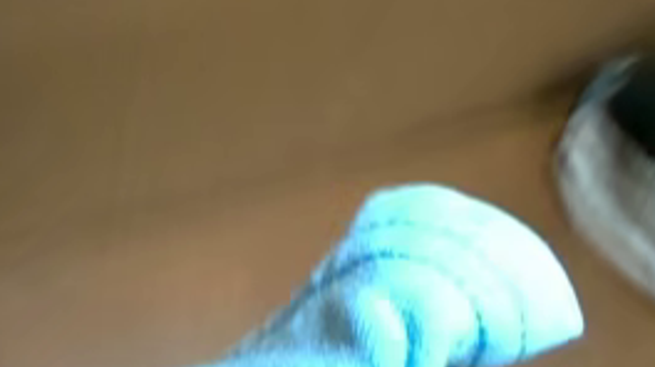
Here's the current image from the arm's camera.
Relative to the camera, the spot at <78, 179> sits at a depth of 19.5 inches.
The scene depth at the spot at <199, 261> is 23.6 inches.
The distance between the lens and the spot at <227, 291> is 23.3 inches.
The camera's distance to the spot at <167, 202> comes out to 22.5 inches.
